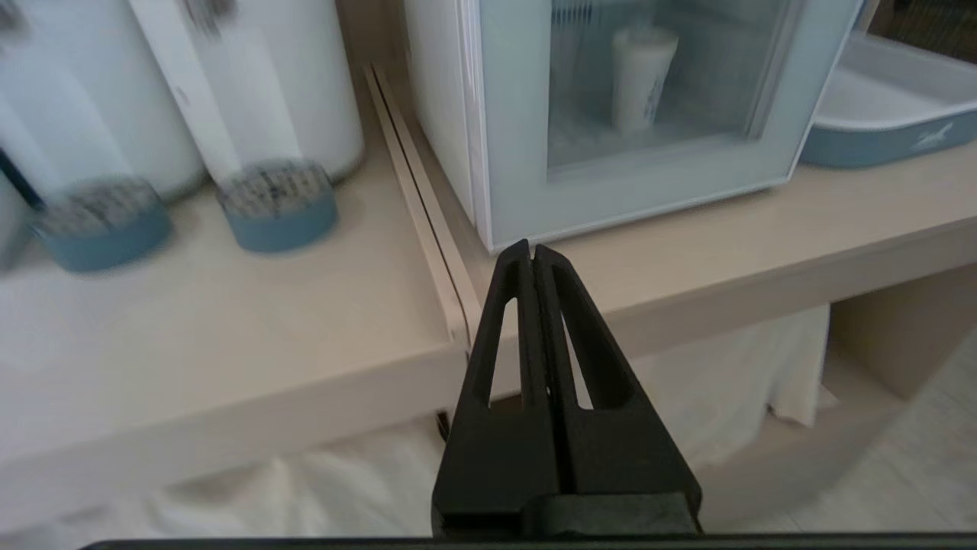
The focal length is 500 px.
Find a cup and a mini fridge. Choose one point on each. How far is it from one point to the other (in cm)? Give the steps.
Cup: at (640, 79), depth ≈ 56.7 cm
Mini fridge: at (489, 114), depth ≈ 41.6 cm
Difference in the image plane ≈ 19.5 cm
Depth difference = 56.7 - 41.6 = 15.1 cm
Total distance = sqrt(difference in the image plane^2 + depth difference^2) = sqrt(19.5^2 + 15.1^2) = 24.7 cm
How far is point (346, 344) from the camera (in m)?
0.439
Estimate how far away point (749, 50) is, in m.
0.533
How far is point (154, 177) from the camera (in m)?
0.600
